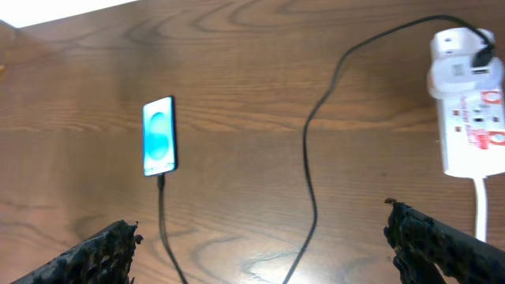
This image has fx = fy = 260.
Which way, left or right, should the view swing so the shot moves off the phone and onto the white adapter? Return JSON.
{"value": "right"}
If y grows downward from the top of the photo, does the phone have a smaller y than the white adapter? Return JSON.
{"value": "no"}
If you removed whichever of the white adapter or the phone is further right in the image, which would remain? Return JSON.
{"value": "the phone"}
Making a collage where they overlap and the real depth order is kept, which of the phone or the white adapter goes behind? Return JSON.
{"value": "the phone"}
